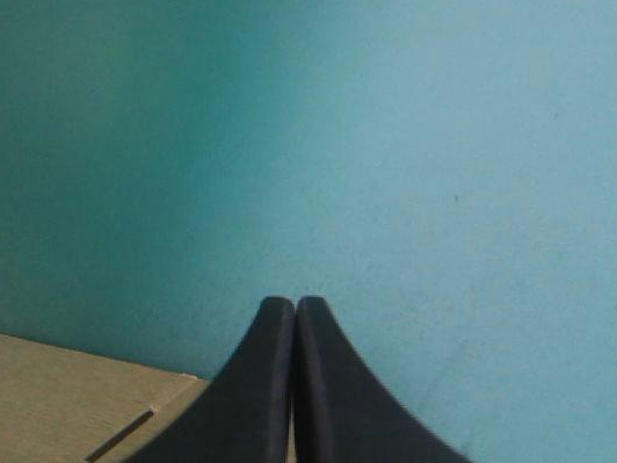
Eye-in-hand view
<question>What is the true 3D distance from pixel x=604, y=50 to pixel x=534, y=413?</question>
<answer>240 mm</answer>
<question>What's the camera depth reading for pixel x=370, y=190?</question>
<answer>366 mm</answer>
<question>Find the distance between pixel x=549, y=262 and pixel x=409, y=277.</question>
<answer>82 mm</answer>
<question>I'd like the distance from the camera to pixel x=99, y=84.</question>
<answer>383 mm</answer>
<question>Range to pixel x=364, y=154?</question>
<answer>372 mm</answer>
